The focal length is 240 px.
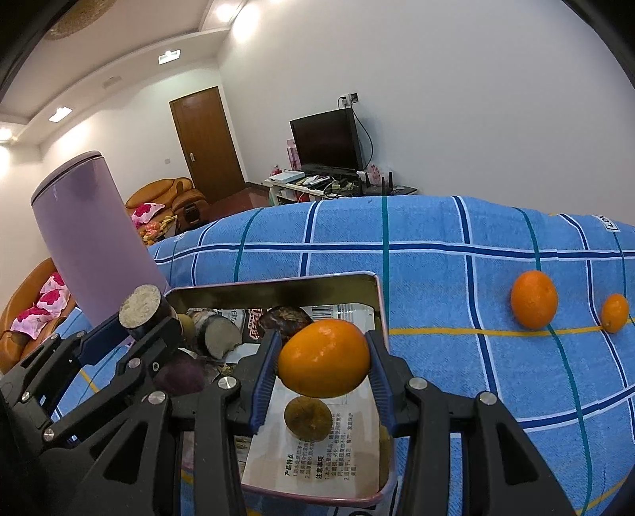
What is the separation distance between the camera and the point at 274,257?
250 millimetres

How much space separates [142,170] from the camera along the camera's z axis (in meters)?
2.939

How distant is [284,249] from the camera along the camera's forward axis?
0.251 metres

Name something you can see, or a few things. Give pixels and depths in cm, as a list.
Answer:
- small brown fruit (308, 419): 11.9 cm
- dark brown fruit (288, 316): 18.2 cm

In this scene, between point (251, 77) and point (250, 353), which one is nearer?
point (250, 353)

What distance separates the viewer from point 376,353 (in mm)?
93

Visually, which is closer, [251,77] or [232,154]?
[251,77]

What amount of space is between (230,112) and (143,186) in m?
1.921

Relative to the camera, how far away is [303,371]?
9.0cm

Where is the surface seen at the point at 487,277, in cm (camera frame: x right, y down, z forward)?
(15.0, 0.3, 18.1)

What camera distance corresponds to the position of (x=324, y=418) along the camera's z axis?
12.0 cm

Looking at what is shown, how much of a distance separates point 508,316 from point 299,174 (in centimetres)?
210.7

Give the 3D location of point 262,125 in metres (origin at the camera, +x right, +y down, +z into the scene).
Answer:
(-0.741, -1.874, 2.618)

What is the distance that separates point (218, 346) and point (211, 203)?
435.8 cm

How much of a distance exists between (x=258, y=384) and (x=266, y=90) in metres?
2.977

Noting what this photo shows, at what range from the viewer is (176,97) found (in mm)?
2733

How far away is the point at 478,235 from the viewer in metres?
0.192

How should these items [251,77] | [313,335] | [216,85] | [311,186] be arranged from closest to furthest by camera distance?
[313,335], [311,186], [251,77], [216,85]
